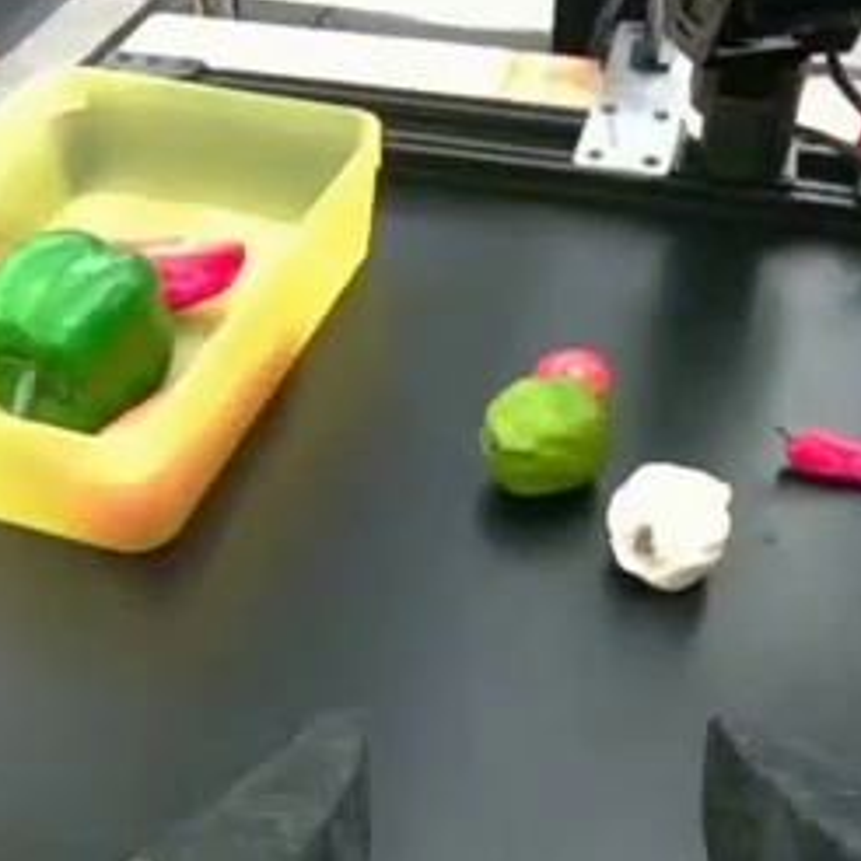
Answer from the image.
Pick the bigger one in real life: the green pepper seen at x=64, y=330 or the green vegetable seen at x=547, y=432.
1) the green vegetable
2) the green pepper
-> 2) the green pepper
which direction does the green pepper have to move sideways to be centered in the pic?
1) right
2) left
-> 1) right
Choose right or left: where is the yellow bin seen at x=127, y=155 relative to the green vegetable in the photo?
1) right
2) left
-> 2) left
